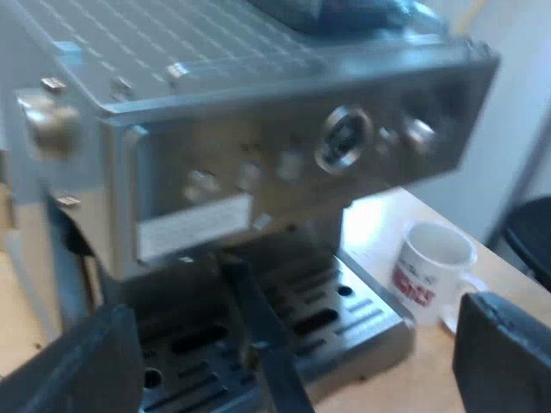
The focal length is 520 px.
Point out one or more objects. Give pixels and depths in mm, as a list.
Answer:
- dark holder handle (259,337): 300 mm

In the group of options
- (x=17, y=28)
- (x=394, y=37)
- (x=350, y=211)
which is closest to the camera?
(x=17, y=28)

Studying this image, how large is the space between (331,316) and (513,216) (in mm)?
885

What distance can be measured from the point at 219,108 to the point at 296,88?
0.047 m

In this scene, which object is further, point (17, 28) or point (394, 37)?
point (394, 37)

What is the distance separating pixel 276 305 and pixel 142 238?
0.887 feet

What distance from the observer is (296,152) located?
0.305 metres

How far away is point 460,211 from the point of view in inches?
59.83

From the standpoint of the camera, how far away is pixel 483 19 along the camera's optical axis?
1.299 meters

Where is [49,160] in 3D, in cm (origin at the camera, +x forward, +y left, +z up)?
(31.5, 13.3, 2.7)

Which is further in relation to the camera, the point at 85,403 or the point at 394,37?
the point at 394,37

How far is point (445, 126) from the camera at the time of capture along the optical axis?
38.9 centimetres

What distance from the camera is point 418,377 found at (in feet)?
1.791

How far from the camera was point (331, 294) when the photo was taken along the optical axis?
21.35 inches

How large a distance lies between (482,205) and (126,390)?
147.8 centimetres

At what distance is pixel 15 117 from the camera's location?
1.184 feet

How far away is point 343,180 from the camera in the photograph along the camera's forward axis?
349 millimetres

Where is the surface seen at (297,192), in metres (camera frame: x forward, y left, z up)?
(0.326, -0.013, 0.009)
